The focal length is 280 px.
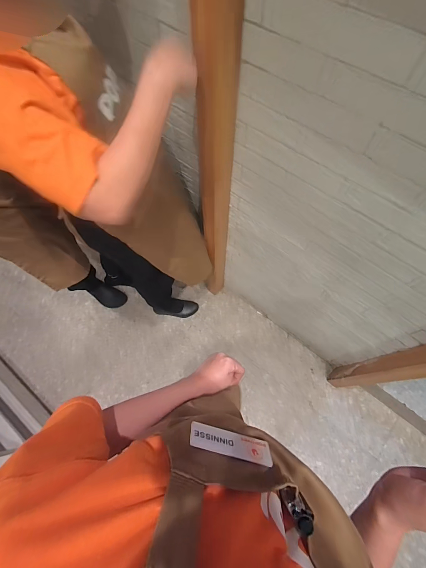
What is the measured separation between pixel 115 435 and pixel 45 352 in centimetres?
123.5

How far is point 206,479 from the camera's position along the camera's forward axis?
8.15 inches

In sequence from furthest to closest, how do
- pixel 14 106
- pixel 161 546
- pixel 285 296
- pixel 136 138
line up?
pixel 285 296, pixel 136 138, pixel 14 106, pixel 161 546

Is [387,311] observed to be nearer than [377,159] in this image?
No

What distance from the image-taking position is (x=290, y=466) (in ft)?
0.851

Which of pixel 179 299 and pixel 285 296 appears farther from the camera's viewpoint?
pixel 179 299

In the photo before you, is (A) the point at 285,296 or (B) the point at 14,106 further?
(A) the point at 285,296

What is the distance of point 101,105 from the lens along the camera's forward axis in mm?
508

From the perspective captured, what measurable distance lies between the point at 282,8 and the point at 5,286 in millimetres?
1704

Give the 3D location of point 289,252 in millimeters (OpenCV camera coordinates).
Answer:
(250, -101, 908)

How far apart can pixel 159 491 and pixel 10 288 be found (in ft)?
5.587

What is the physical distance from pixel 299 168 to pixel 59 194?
1.619ft

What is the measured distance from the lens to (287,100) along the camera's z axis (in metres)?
0.533

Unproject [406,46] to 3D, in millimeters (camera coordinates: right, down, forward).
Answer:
(254, -312, 366)

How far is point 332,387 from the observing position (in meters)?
1.368

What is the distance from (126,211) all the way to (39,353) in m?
1.277

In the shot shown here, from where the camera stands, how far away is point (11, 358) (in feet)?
4.493

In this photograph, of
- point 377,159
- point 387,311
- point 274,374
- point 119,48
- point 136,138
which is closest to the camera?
point 136,138

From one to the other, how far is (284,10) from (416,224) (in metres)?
0.438

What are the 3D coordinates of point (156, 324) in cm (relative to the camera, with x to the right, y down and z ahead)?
(-30.1, 21.3, 147.1)

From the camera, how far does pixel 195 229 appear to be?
3.158 ft

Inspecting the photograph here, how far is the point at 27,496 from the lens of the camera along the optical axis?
14.8 cm

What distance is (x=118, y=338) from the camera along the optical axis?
4.678ft
